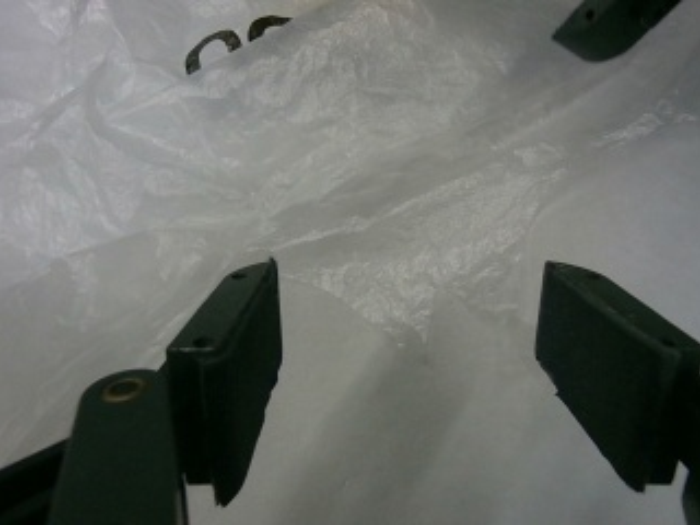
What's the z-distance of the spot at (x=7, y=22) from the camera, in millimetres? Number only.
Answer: 250
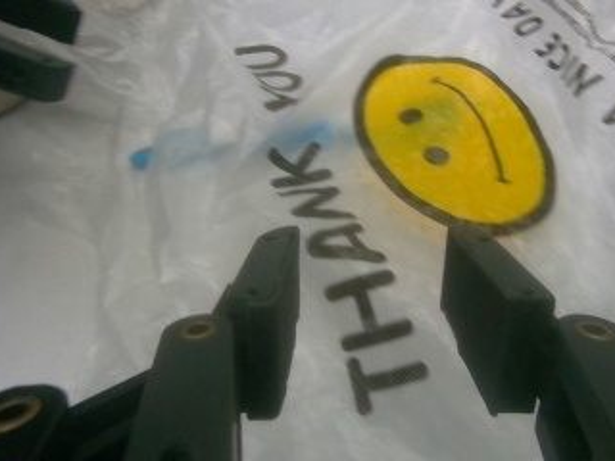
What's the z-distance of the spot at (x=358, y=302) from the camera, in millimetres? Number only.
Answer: 182
